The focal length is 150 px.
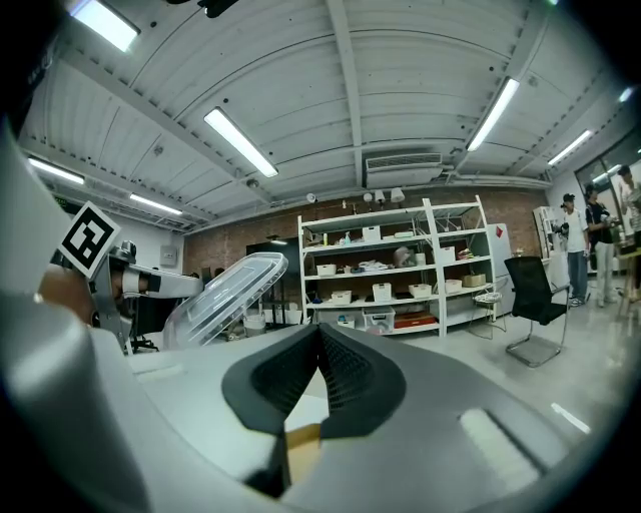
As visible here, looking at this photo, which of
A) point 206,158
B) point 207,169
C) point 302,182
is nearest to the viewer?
point 206,158

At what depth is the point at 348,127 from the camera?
163.7 centimetres

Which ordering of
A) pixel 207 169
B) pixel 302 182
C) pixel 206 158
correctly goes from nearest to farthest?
pixel 206 158 < pixel 207 169 < pixel 302 182

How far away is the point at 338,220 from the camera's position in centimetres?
218.7

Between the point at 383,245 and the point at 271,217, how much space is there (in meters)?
2.306

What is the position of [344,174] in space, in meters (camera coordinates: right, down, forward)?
(0.436, -1.358, 2.612)

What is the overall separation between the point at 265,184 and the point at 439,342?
3.746m

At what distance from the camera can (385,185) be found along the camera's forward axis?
2.521 m

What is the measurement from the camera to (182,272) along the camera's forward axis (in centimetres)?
373.1

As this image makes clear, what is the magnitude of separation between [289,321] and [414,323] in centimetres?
211.0

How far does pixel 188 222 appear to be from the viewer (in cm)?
356.2

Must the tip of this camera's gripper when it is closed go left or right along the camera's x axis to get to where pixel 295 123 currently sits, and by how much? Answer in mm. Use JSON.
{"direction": "left", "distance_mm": 291}

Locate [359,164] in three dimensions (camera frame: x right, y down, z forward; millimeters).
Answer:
(605, -1311, 2159)

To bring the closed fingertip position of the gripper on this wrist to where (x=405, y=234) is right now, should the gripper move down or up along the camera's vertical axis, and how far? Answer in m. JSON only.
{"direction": "up", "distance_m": 0.235}

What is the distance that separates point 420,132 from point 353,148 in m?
1.058

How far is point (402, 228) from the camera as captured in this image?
2426 millimetres

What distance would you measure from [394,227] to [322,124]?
1.939m

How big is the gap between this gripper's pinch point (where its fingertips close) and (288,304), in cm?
289.1

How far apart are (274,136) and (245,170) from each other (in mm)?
893

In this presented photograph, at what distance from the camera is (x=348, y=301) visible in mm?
1939

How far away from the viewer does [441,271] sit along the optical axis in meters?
1.678

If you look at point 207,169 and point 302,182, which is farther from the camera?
point 302,182

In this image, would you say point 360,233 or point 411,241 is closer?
point 411,241

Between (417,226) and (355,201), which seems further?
(355,201)

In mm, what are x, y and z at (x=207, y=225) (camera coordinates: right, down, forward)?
(-3111, -627, 3612)

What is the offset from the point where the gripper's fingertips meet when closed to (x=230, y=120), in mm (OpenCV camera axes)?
(-870, -1307, 981)

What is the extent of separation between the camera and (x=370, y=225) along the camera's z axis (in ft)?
8.343
